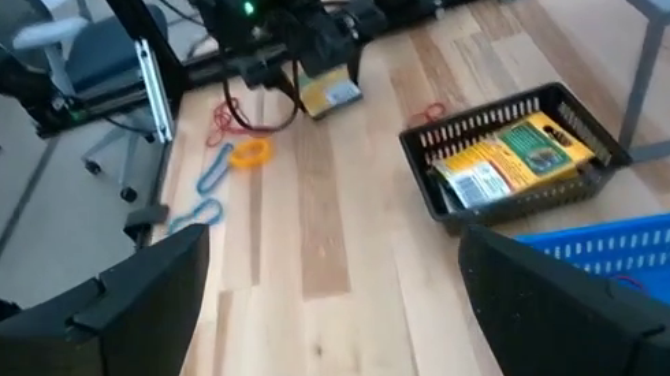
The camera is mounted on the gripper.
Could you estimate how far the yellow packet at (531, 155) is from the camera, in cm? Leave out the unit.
39.1
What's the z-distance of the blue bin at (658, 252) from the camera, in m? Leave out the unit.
0.315
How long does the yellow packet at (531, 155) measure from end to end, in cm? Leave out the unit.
11.7
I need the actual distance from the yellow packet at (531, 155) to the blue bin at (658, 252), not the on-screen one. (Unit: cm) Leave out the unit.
11.6
